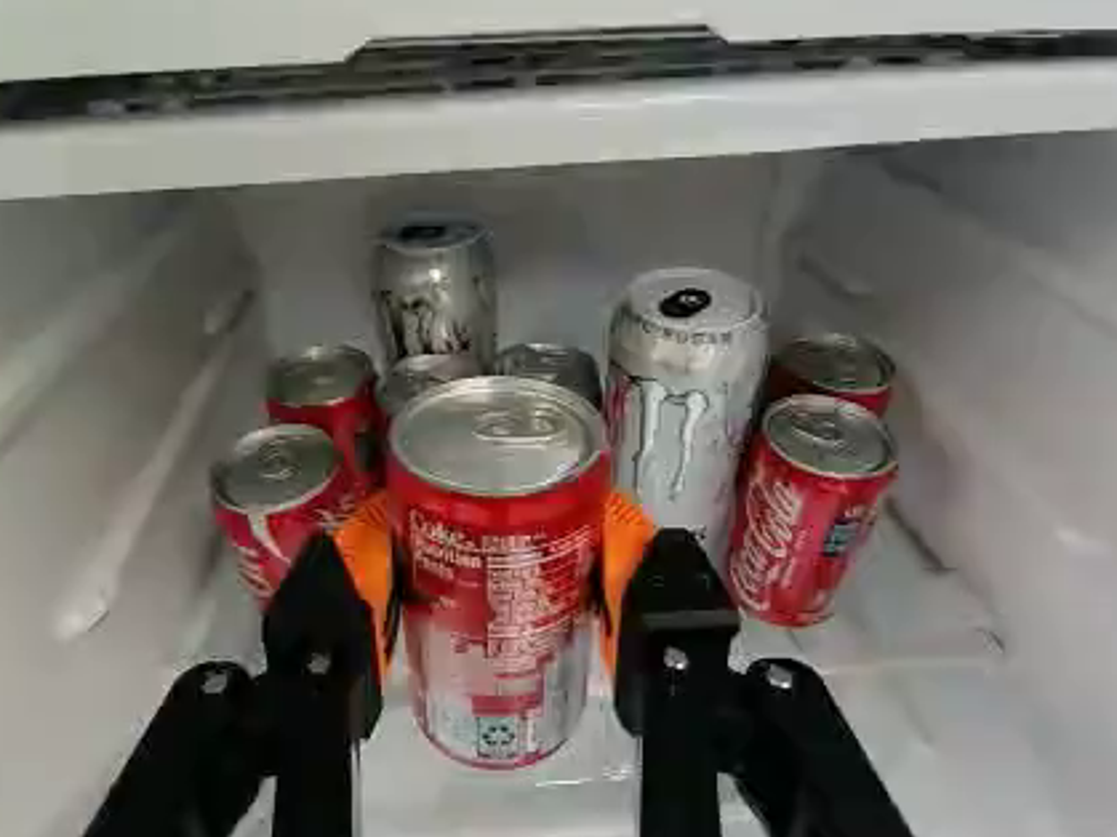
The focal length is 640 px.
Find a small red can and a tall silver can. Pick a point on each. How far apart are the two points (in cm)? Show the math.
Small red can: at (278, 483), depth: about 25.9 cm
Tall silver can: at (689, 334), depth: about 24.8 cm
Offset in the image plane: about 17.4 cm
Depth offset = 25.9 - 24.8 = 1.1 cm
Distance = sqrt(offset in the image plane^2 + depth offset^2) = sqrt(17.4^2 + 1.1^2) = 17.4 cm
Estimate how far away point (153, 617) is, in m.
0.290
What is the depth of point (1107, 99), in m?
0.158
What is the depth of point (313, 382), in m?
0.319
